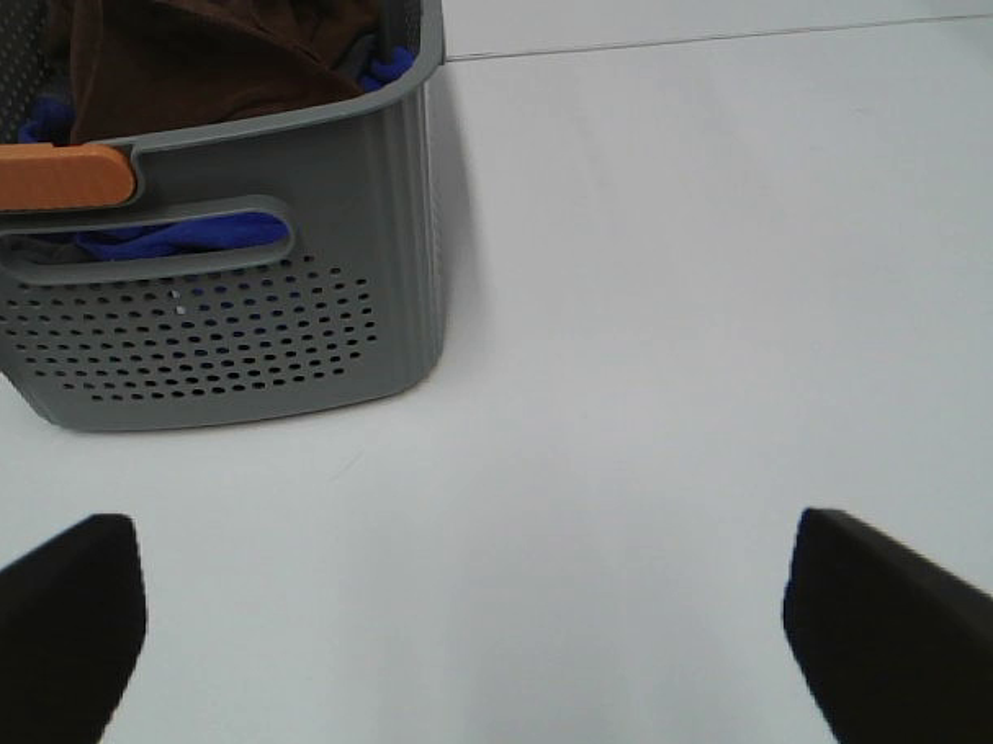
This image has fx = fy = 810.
In image coordinates, must the grey perforated basket at (226, 327) move up or down to reach the orange handle at (36, 174)? up
In comparison with the grey perforated basket at (226, 327), is the orange handle at (36, 174) positioned left or right in the photo? left
